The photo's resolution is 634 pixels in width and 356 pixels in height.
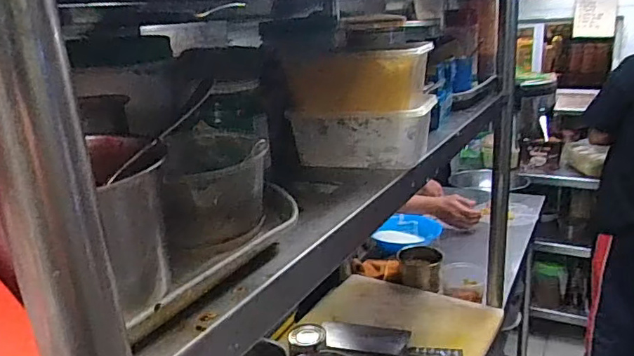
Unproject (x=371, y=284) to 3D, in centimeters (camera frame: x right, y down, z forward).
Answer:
(13.7, 27.2, 132.4)

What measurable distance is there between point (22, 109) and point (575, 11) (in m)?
2.663

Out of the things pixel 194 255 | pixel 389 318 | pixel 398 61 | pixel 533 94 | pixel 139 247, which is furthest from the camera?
pixel 533 94

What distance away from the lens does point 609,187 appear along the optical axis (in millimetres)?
2385

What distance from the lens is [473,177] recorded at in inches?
87.17

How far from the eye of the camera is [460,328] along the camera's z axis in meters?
1.137

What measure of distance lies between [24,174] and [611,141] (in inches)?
84.86

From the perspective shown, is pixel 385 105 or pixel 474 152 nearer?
pixel 385 105

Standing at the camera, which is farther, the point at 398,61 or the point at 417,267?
the point at 417,267

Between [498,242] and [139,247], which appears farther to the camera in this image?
[498,242]

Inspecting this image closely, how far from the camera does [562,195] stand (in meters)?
2.411

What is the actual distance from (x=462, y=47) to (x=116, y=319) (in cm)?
84.3

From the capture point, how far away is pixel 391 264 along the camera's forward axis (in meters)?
1.372

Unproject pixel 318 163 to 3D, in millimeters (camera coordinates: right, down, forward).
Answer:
(2, -18, 642)

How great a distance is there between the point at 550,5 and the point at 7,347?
2.605m

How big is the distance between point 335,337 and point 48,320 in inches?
37.17

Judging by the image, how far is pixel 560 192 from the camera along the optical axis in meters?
2.408

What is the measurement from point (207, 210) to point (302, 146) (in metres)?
0.265

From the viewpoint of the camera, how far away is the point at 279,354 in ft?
3.146

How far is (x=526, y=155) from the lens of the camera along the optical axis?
2241 millimetres

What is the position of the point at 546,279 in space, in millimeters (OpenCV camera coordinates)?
(996, 443, 2264)

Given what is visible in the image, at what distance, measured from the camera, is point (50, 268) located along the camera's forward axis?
0.718 feet

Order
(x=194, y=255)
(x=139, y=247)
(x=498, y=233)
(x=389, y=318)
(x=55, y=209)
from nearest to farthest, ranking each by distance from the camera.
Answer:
(x=55, y=209) → (x=139, y=247) → (x=194, y=255) → (x=498, y=233) → (x=389, y=318)
